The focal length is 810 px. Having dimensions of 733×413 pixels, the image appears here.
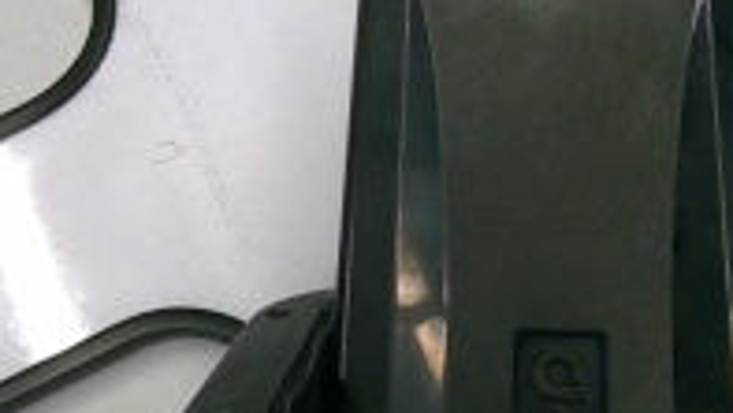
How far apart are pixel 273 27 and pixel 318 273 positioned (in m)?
0.042

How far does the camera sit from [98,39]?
138mm

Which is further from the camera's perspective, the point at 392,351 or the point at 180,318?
the point at 180,318

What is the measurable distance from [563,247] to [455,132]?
1.6cm

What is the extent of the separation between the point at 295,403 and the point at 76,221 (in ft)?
0.231

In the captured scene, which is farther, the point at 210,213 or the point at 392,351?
the point at 210,213

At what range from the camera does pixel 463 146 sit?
0.265 ft

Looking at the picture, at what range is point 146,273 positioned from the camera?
124 millimetres

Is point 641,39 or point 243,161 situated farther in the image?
point 243,161

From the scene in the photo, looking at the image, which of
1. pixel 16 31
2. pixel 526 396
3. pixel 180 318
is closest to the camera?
pixel 526 396

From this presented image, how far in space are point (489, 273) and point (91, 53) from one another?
0.088m

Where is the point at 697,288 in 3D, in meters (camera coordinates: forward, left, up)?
(0.073, -0.031, -0.008)

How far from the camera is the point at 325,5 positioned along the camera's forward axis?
138 mm

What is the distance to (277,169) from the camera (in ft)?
0.420

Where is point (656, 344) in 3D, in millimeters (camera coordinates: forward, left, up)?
(71, -27, -13)

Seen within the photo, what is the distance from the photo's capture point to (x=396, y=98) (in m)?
0.084

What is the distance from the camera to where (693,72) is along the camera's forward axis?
0.265ft

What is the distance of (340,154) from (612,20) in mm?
54

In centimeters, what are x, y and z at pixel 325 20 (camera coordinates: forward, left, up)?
(13.7, 0.6, 3.0)

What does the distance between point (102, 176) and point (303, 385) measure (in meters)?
0.069

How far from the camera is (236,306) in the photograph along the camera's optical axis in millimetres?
121

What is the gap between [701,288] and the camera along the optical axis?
0.073 m

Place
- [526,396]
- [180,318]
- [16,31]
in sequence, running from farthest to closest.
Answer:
[16,31], [180,318], [526,396]
